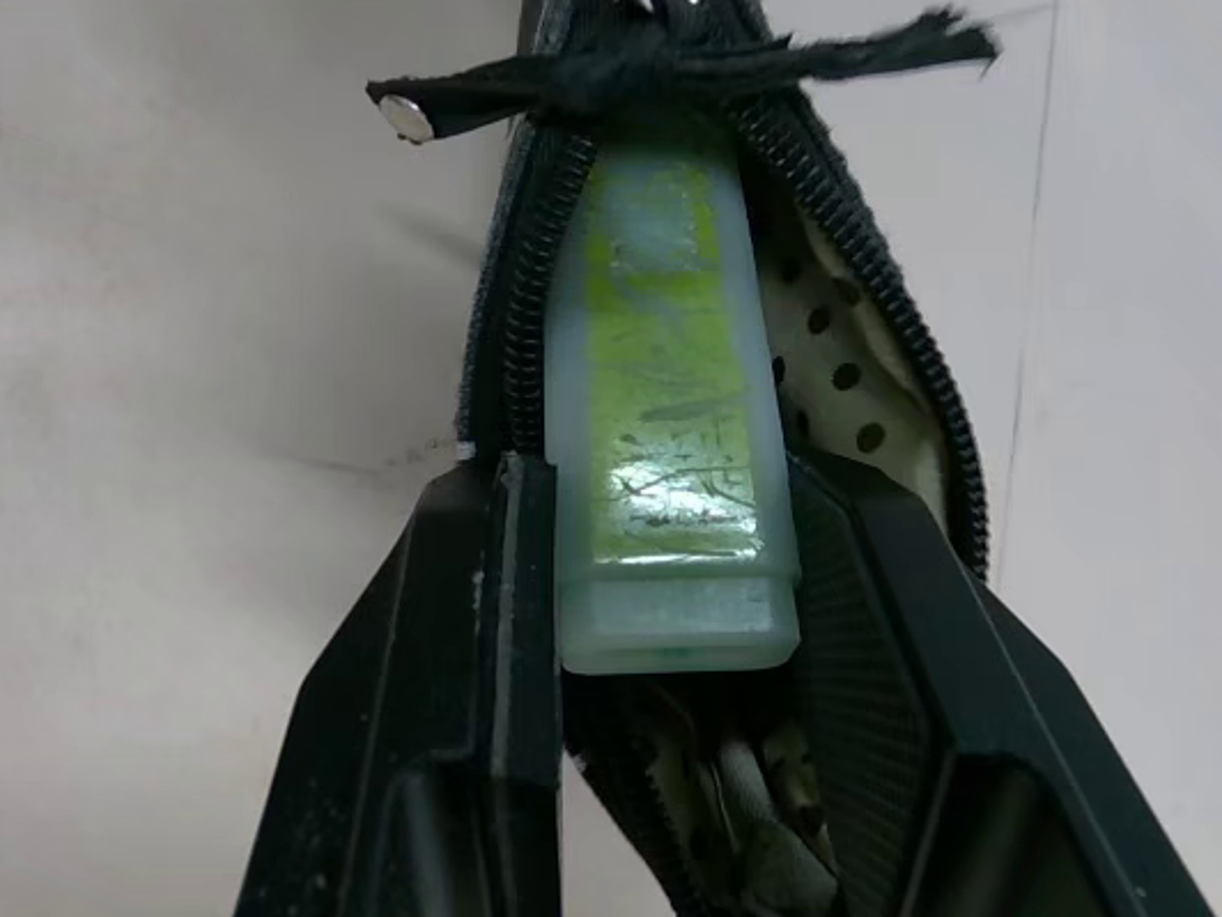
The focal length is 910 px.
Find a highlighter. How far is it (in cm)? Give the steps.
Location: (669, 407)
Opposite edges: (544, 406), (776, 391)
Size in pixels = sqrt((776 - 544)^2 + (406 - 391)^2) = 232 px
Physical size: about 2.3 cm
Distance from the camera = focal length * physical size / size in pixels = 910 * 2.3 / 232 = 9.0 cm
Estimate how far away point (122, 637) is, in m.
0.16
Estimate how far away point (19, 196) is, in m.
0.17
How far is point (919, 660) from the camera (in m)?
0.06
